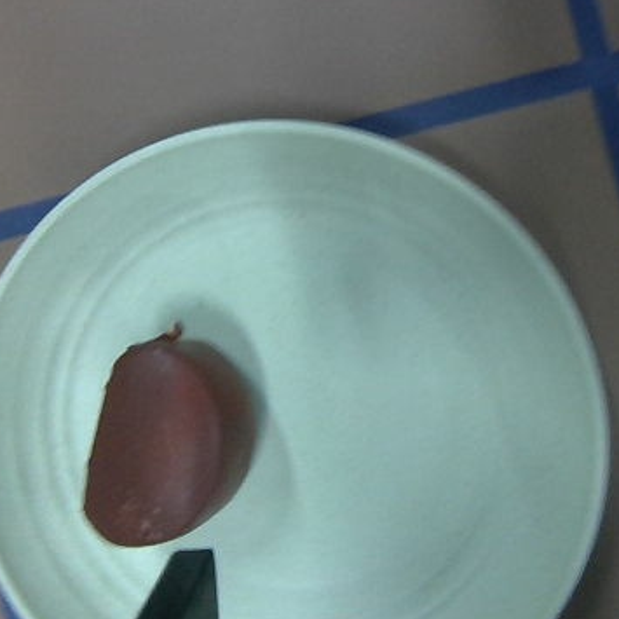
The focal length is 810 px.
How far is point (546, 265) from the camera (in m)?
0.243
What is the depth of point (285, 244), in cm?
26.7
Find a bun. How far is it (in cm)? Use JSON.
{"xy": [156, 443], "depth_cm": 23.2}
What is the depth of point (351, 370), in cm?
26.9
